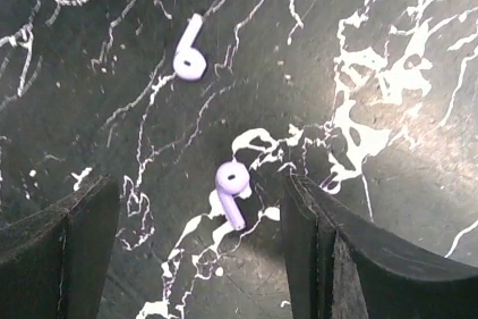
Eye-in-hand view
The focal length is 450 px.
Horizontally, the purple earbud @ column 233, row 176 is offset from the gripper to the right.
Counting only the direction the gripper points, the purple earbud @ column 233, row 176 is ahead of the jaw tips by 0.038m.
